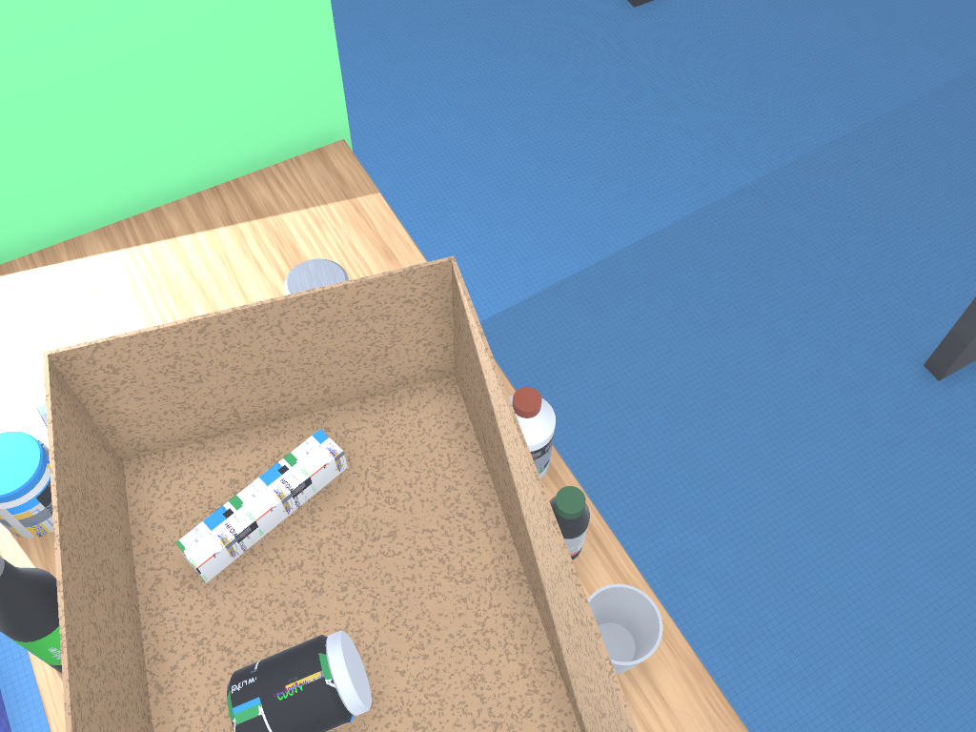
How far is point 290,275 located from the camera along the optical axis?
1034 millimetres

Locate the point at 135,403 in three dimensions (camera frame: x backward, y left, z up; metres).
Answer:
(-0.940, 0.368, -0.039)

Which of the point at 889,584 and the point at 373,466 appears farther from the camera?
the point at 889,584

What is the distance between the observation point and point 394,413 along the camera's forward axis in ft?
3.48

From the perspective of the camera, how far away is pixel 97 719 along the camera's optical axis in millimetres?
719

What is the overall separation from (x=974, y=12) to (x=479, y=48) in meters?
1.49

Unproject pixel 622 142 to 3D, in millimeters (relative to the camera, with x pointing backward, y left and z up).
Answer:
(-2362, -354, 586)

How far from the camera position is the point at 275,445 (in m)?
1.03

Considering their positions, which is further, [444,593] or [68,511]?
[444,593]

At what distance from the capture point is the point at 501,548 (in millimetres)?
970

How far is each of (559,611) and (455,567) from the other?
0.563 ft

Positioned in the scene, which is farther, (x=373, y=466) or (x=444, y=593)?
(x=373, y=466)

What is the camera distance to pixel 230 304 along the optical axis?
1.15 meters

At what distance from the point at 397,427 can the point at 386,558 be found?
0.524ft

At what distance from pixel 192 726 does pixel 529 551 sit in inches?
14.37

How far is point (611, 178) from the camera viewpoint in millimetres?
2289

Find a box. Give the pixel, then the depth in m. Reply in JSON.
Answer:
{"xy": [262, 505], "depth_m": 0.947}

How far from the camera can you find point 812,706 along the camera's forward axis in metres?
1.59
